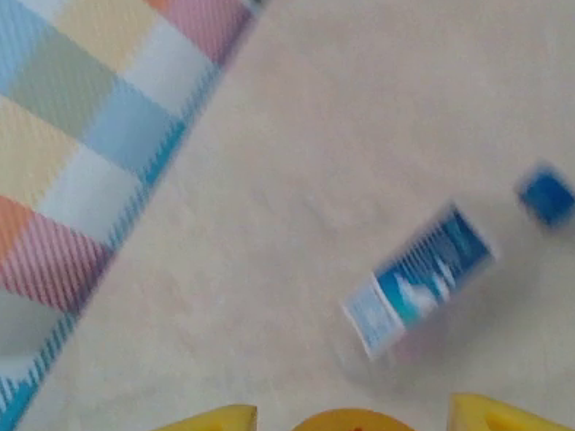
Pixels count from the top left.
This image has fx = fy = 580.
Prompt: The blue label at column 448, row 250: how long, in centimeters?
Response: Around 8.7 cm

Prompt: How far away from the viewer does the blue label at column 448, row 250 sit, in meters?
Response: Around 0.312 m

